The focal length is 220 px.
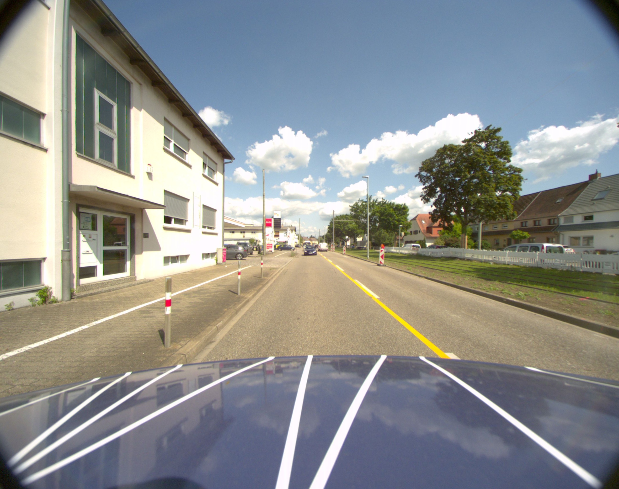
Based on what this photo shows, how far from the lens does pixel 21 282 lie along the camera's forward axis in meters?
4.58

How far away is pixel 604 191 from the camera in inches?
1040

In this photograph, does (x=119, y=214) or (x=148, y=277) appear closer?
(x=119, y=214)

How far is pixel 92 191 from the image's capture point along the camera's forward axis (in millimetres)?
6001

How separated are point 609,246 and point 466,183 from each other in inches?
776

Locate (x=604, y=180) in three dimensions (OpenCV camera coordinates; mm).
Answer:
(37145, -8321, 27462)

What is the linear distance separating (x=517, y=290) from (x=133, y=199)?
13937mm

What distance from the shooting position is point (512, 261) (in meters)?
15.9

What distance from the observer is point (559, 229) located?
28492mm

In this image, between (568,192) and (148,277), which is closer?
(148,277)

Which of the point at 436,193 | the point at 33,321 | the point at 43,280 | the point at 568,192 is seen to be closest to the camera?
the point at 33,321

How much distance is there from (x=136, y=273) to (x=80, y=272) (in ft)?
5.74

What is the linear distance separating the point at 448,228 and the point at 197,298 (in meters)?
27.1

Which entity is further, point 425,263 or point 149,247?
point 425,263

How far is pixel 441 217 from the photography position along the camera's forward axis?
25.0 metres

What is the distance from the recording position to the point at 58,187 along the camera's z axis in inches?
192

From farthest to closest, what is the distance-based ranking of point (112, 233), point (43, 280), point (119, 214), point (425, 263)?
point (425, 263) > point (112, 233) > point (119, 214) > point (43, 280)

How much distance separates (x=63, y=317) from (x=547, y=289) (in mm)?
14514

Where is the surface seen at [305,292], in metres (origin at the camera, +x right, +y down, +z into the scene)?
(-0.17, 1.58, 7.49)

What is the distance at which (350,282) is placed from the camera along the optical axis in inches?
357

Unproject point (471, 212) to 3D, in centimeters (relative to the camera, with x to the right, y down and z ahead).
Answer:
(1802, -389, 2438)

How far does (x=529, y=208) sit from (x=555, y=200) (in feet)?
10.5

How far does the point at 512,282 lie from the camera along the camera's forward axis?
954 centimetres
